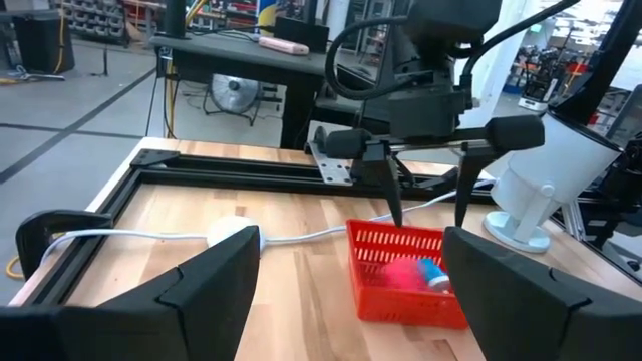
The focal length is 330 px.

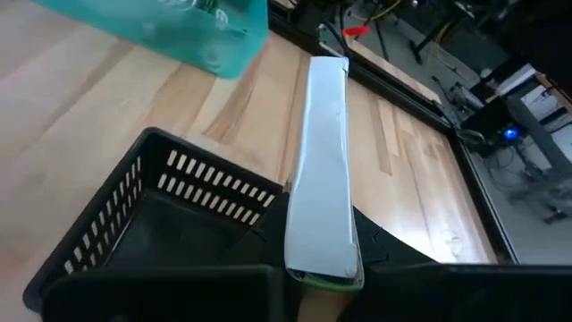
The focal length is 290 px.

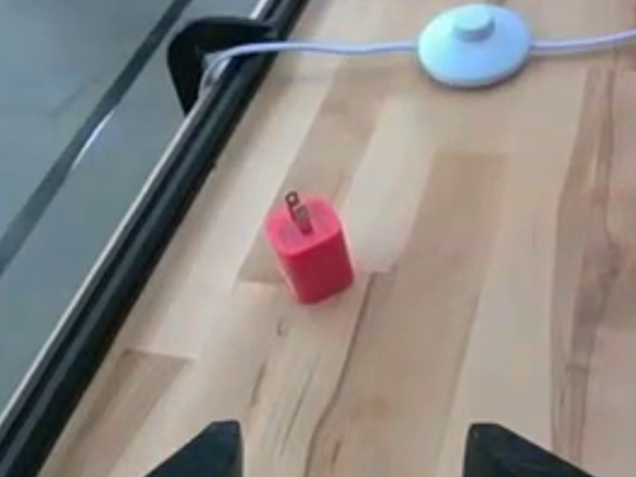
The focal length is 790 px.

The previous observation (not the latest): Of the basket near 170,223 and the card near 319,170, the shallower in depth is the card.
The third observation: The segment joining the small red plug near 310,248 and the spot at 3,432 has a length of 17.2 cm.
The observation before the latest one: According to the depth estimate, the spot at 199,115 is 29.0 cm from the camera.
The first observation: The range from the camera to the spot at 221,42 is 92.7 cm.
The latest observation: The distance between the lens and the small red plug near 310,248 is 38.1 cm.
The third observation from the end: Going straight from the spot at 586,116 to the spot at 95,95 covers 413.0 cm.
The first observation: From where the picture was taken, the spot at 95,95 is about 340.3 cm away.
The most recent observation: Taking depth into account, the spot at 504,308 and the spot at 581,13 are 25.7 cm apart.
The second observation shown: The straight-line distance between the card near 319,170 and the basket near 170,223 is 16.7 cm.
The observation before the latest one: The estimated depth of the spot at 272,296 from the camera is 3.4 cm.
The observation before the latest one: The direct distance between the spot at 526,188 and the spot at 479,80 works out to 163.0 cm.
